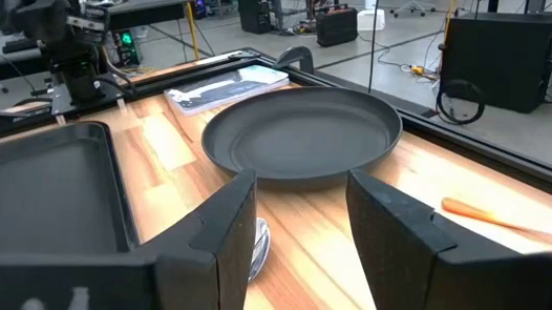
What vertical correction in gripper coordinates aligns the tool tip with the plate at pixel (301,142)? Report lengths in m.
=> down: 0.128
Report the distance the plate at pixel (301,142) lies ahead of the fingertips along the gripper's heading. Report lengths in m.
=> 0.324
